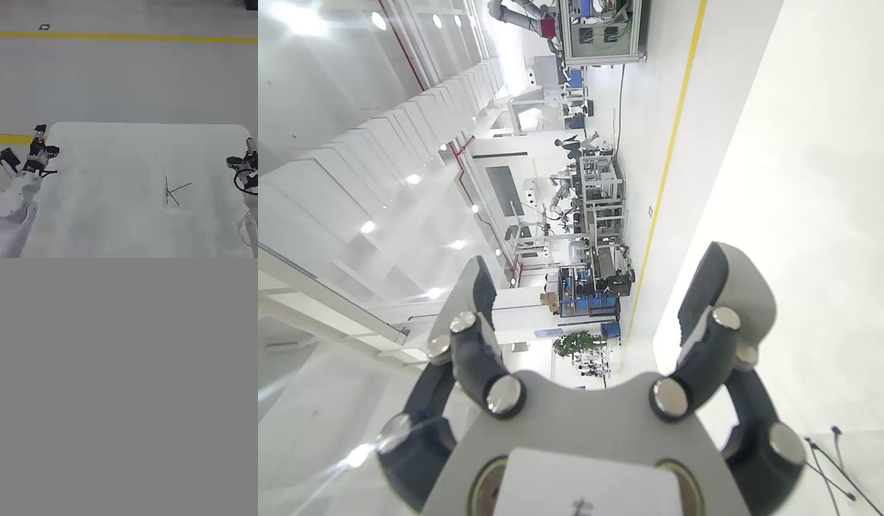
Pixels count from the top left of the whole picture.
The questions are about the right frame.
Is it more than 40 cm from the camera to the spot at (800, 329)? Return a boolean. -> false
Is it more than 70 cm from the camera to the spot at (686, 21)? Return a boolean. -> true
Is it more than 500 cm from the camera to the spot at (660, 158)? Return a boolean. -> false
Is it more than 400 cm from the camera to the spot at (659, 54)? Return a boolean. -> false
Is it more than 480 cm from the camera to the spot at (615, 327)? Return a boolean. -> true
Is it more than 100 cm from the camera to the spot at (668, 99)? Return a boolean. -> true
